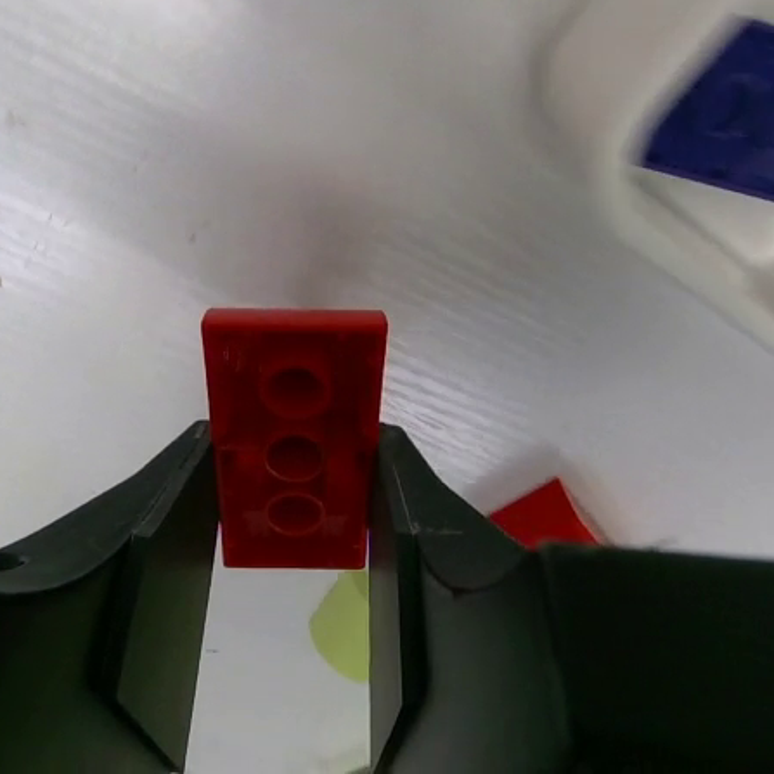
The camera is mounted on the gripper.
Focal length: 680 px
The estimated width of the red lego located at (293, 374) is 32 millimeters.
